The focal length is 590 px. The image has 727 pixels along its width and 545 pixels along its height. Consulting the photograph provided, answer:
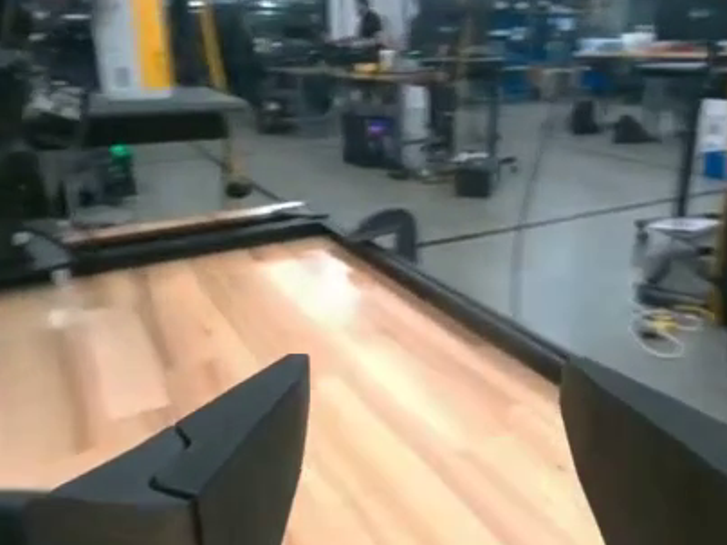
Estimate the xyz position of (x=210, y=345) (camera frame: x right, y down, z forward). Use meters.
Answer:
(-0.128, 0.061, 0.497)

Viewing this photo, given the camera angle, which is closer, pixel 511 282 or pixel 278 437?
pixel 278 437

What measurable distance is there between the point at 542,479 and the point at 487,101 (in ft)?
14.456

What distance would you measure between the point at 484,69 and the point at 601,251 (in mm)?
2121

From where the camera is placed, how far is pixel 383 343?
1.608 ft

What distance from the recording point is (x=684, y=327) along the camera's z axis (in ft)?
6.793

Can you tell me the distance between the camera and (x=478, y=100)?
14.704 feet

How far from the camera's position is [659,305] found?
7.279ft

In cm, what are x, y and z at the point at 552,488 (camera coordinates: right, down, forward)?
(10.7, 12.2, 32.4)

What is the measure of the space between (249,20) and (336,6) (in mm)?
756

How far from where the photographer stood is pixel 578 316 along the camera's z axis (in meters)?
2.207

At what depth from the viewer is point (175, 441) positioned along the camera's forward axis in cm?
7.0

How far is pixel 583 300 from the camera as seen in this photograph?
234.3 cm

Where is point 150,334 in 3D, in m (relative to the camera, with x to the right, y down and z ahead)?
(-0.185, 0.054, 0.518)

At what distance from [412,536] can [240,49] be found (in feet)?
17.709

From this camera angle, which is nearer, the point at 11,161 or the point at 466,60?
the point at 11,161

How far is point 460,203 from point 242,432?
3.815 meters

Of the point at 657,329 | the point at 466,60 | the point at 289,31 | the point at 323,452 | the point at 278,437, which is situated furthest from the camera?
the point at 289,31

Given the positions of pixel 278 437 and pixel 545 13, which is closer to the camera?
pixel 278 437

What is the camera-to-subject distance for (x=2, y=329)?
0.539 meters

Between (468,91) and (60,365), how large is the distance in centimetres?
436.9

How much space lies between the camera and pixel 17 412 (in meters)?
0.415

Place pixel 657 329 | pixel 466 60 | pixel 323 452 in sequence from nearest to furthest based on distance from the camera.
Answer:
1. pixel 323 452
2. pixel 657 329
3. pixel 466 60
